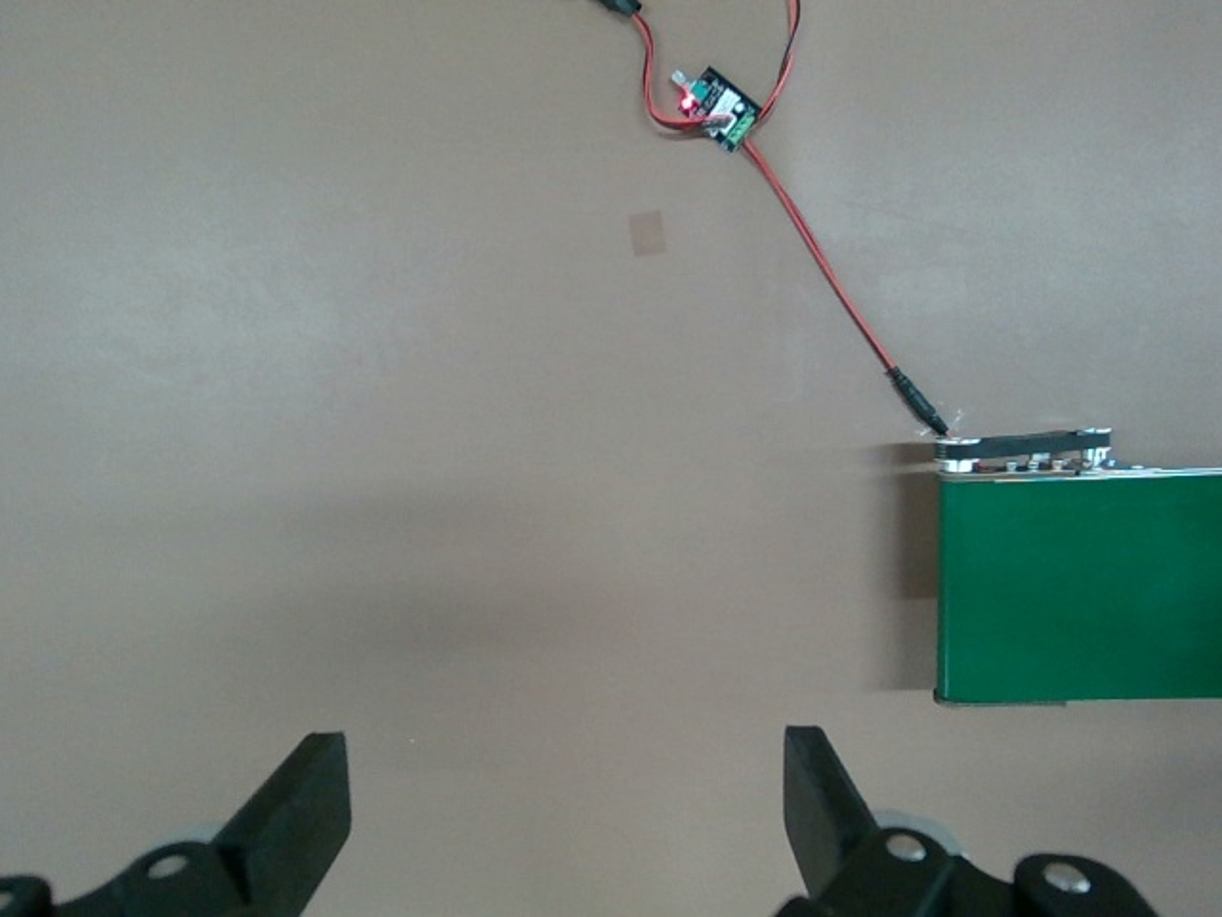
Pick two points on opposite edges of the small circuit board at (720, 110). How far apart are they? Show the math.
True size ≈ 6.5 cm
Opposite edges: (675, 73), (747, 132)
Size in the image = √((747 − 675)² + (132 − 73)²) = 93 px
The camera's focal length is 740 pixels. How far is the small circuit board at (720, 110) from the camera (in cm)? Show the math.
Depth = focal length × true size / size in the image = 740 × 6.5 / 93 = 51.7 cm
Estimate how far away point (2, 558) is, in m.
0.60
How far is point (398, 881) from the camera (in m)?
0.61
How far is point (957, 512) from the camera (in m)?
0.47
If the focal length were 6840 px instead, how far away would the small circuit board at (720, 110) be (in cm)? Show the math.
Depth = focal length × true size / size in the image = 6840 × 6.5 / 93 = 478.1 cm
